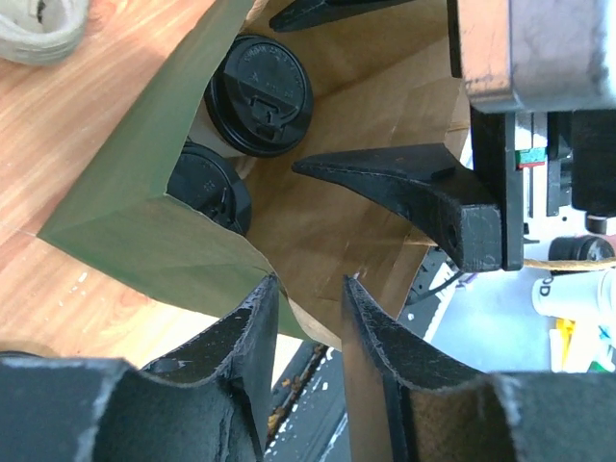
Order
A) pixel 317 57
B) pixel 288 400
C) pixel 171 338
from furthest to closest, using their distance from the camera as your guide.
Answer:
pixel 288 400 → pixel 171 338 → pixel 317 57

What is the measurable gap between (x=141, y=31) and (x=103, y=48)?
0.042 m

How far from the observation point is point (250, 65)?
29.8 cm

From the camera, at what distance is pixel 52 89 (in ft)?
1.160

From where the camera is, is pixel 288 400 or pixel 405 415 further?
pixel 288 400

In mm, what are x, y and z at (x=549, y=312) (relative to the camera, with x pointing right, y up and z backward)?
(403, -136, -683)

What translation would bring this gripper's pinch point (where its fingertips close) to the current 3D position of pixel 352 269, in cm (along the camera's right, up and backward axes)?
(2.4, -0.3, -8.1)

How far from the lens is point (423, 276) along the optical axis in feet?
1.824

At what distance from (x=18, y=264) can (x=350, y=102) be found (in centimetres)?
28.7

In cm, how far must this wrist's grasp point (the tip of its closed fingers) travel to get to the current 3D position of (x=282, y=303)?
1.4

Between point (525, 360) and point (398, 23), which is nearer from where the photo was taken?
point (398, 23)

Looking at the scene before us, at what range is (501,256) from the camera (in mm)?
120

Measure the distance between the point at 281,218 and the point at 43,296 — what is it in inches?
8.07

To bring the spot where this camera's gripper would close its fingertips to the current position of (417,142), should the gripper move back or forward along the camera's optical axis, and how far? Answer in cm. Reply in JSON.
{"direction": "forward", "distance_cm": 8.0}

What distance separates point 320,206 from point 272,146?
0.212 ft

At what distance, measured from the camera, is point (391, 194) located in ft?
0.545

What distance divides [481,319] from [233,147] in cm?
49.0

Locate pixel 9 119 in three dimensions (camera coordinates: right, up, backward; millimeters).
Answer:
(-241, 89, -335)

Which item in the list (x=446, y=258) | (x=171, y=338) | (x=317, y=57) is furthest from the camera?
(x=446, y=258)

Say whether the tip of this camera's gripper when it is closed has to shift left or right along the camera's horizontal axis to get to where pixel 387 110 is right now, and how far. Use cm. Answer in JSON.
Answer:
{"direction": "right", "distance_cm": 5.0}

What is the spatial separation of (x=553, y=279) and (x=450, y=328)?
0.230 metres

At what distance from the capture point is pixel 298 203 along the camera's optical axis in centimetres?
29.9

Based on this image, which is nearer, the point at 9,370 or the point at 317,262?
the point at 9,370

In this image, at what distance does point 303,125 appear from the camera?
1.038 feet

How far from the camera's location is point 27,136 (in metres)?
0.341

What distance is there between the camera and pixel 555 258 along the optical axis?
2.373ft

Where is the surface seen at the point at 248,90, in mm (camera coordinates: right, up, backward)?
(-42, 99, -297)
